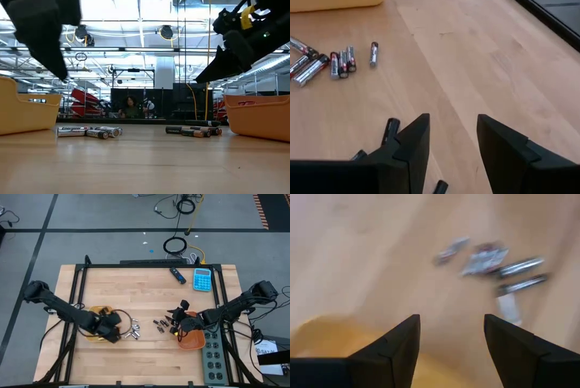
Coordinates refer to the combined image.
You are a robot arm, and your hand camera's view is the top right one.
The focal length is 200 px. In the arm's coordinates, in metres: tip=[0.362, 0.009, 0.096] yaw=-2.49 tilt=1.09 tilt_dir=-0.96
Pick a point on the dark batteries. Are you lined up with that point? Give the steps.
Dark batteries: pixel (389, 126)
Going straight down, the gripper lands at: (437, 179)
Error right in the image ≈ -0.050 m
Error up in the image ≈ 0.045 m
Image right, in the arm's axes = (cos(yaw), sin(yaw)) = (cos(-2.49), sin(-2.49)) = (-0.795, -0.606)
Image up, in the arm's axes = (-sin(yaw), cos(yaw)) = (0.606, -0.795)
Move = error right × image right + error up × image up = -0.050 × (-0.795, -0.606) + 0.045 × (0.606, -0.795) = (0.067, -0.005) m
New position = tip + move = (0.362, 0.009) + (0.067, -0.005) = (0.429, 0.004) m
Length of the move = √(0.067² + (-0.005)²) = 0.067 m
Lined up (within 0.02 m)? 0.067 ≥ 0.02, so no
